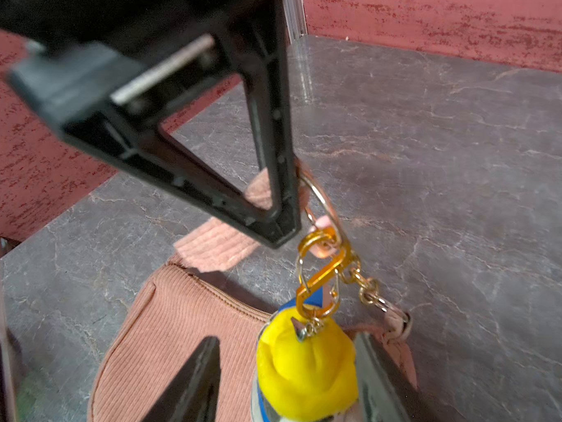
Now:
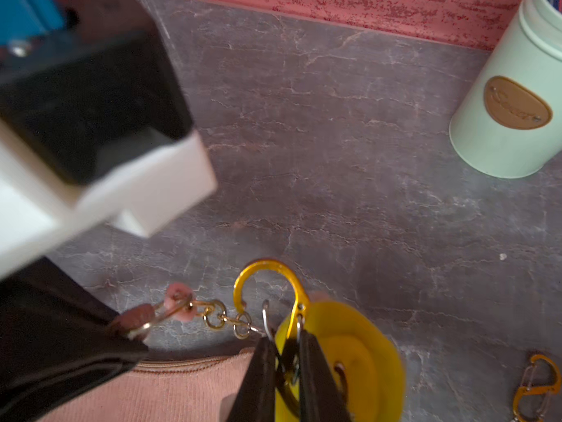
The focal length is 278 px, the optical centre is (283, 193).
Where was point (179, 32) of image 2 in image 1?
[326, 62]
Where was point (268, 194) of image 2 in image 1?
[395, 200]
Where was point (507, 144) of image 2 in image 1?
out of view
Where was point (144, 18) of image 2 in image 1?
moved
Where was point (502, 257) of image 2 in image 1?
out of view
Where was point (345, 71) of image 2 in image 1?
[497, 102]
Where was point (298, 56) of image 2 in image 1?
[442, 86]
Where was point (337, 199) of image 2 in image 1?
[477, 220]
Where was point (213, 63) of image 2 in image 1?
[353, 86]
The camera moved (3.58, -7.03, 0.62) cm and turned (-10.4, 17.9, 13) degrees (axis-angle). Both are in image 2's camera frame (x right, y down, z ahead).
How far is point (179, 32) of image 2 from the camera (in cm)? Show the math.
In image 1: (326, 62)
Lens distortion: small, but non-square pixels can throw off triangulation
Depth by eye ≈ 48.4 cm
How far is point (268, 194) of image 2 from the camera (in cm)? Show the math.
In image 1: (395, 200)
Lens distortion: small
Corrected for the turn = (395, 200) rotated by (10.4, -17.9, -13) degrees = (297, 136)
Shift in y = 136 - 194 = -58 px
Pixels from centre = 136 - 193 = -57 px
Depth = (focal length * move down - pixels from centre * move ahead) / shift = (278 * (-7.03) - (-57) * 0.62) / (-58) = (-1954.34 - (-35.34)) / (-58) = -1919 / (-58) = 33.1 cm
